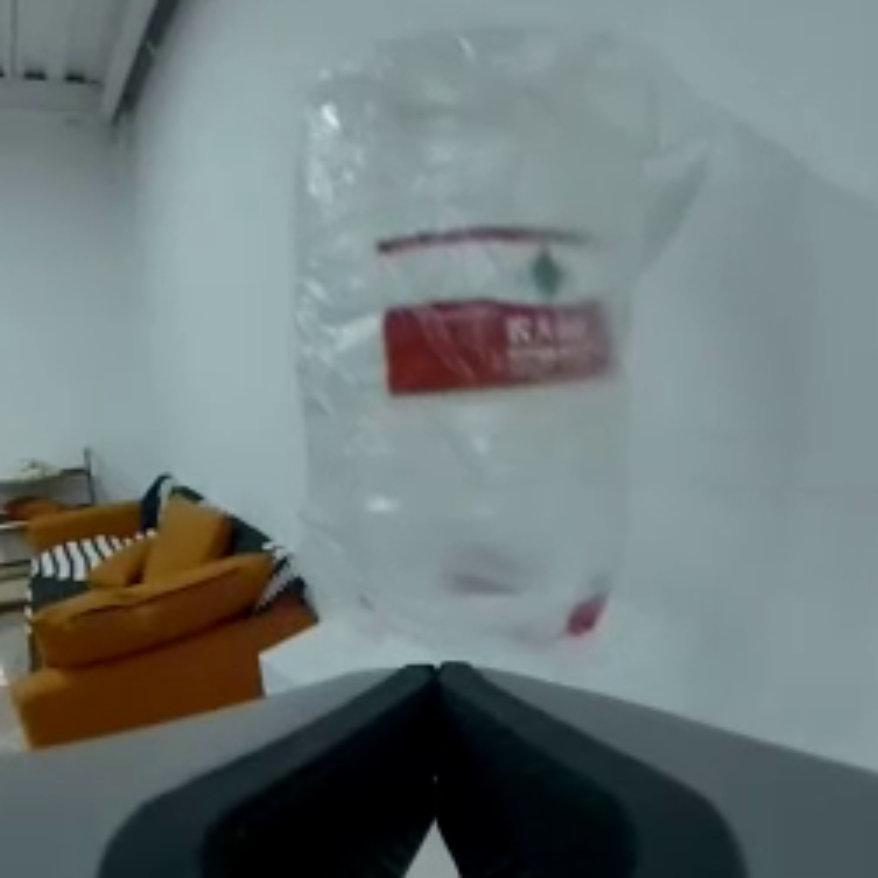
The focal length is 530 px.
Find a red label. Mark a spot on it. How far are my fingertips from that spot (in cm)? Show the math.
Where the fingertips would meet: pixel (414, 670), depth ~ 10.7 cm
Red label: pixel (501, 351), depth ~ 31.7 cm
Ahead = object depth - fingertip depth = 31.7 - 10.7 = 21.0 cm
Right of the fingertips ~ 4.0 cm
Down from the fingertips ~ -9.6 cm
Straight-line distance = sqrt(ahead**2 + right**2 + down**2) = sqrt(21.0**2 + 4.0**2 + (-9.6)**2) = 23.4 cm
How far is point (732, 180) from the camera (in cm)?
39.2
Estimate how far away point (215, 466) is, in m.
1.64
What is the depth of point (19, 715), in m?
0.75
